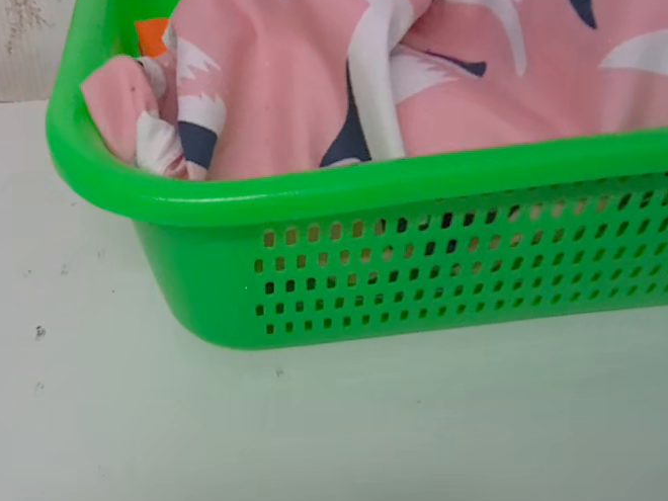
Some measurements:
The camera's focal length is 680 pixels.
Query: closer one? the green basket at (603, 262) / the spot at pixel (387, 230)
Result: spot at pixel (387, 230)
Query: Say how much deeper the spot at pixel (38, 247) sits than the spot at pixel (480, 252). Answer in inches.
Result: 2.2
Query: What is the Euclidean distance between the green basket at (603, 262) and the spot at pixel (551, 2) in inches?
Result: 3.7
